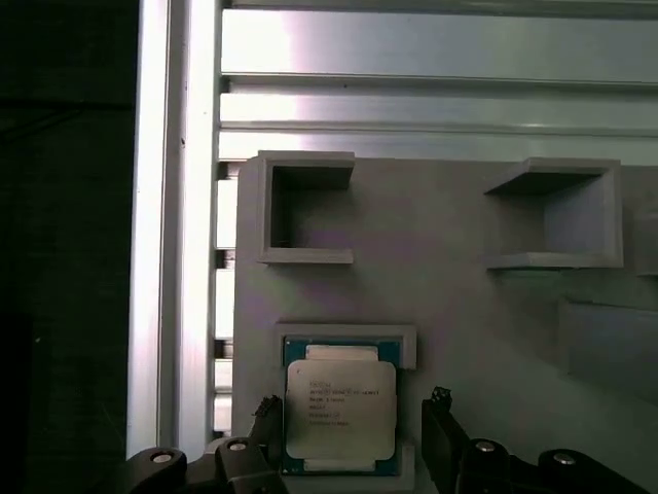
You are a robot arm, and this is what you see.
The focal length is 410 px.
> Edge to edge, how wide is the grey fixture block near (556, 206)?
approx. 4.7 cm
